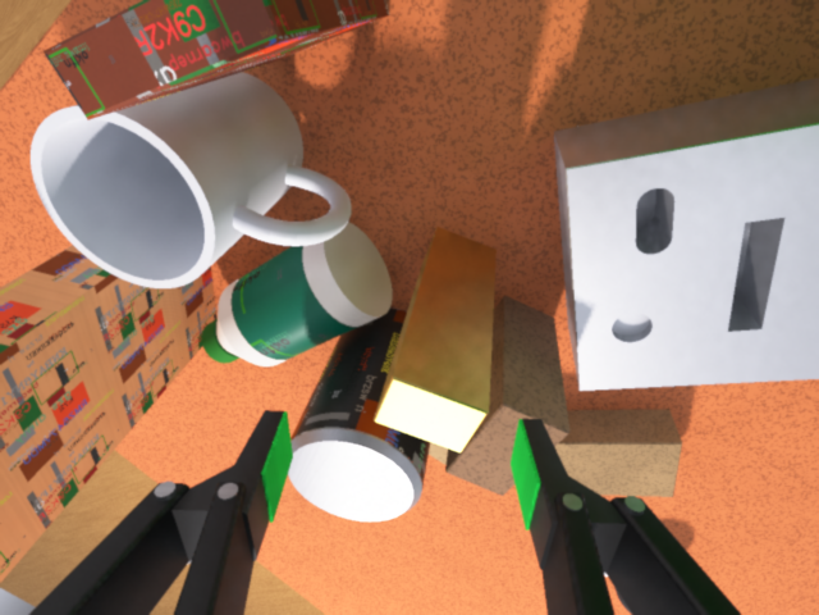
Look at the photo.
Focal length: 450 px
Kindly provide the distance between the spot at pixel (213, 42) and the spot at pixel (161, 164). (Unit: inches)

5.9 inches

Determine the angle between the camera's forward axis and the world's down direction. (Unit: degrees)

36 degrees

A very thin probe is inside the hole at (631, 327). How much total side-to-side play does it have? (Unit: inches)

0.7 inches

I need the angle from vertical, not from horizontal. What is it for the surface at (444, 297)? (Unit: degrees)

0 degrees

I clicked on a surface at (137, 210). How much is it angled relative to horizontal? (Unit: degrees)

90 degrees

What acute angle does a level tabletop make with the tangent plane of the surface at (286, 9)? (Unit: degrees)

90 degrees

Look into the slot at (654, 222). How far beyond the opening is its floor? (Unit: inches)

1.0 inches

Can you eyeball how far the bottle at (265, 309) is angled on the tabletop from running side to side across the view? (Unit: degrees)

34 degrees

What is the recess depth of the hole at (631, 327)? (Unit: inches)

0.2 inches

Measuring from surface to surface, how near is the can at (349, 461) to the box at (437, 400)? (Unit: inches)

1.4 inches

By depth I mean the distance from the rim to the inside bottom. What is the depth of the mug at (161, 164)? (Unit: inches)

3.6 inches

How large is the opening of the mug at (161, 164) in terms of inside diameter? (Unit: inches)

2.6 inches

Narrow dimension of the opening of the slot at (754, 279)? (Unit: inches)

0.5 inches

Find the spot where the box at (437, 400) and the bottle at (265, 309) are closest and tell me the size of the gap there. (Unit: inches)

0.8 inches

